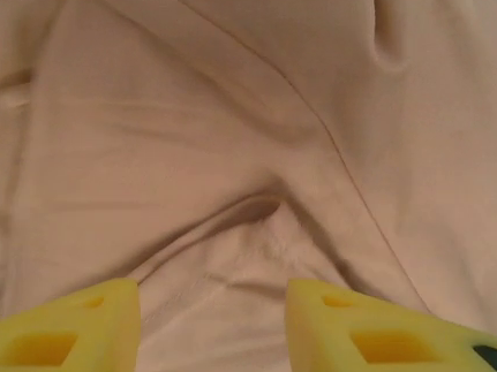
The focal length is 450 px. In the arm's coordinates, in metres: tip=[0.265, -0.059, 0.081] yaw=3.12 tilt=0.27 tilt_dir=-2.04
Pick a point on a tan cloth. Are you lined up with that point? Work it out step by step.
Tan cloth: at (210, 77)
Spot straight below the gripper: (186, 191)
Gap right in the picture ≈ 0.008 m
Gap up in the picture ≈ 0.040 m
Picture right, in the arm's axes = (cos(yaw), sin(yaw)) = (cos(3.12), sin(3.12)) = (-1.000, 0.022)
Picture up, in the arm's axes = (-sin(yaw), cos(yaw)) = (-0.022, -1.000)
Move = gap right × picture right + gap up × picture up = 0.008 × (-1.000, 0.022) + 0.040 × (-0.022, -1.000) = (-0.009, -0.040) m
Goal = tip + move = (0.265, -0.059) + (-0.009, -0.040) = (0.256, -0.099) m
Length of the move = √((-0.009)² + (-0.040)²) = 0.041 m
Lined up (within 0.02 m)? 0.041 ≥ 0.02, so no
